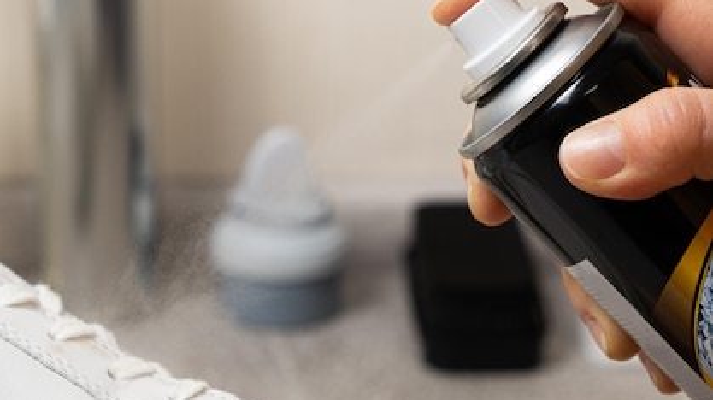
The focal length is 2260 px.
how wide the black box is? In cm, please. Answer: ~6.3 cm
Give the depth of the black box relative to the camera. In cm, please. Answer: ~112.1 cm
